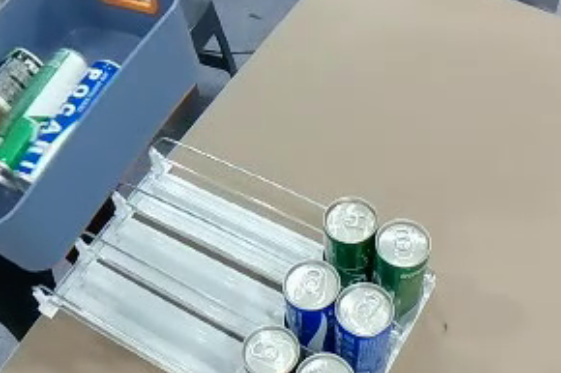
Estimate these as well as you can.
the green can at (405, 244) est. width ... 5 cm
the blue can at (366, 306) range from camera ... 60 cm
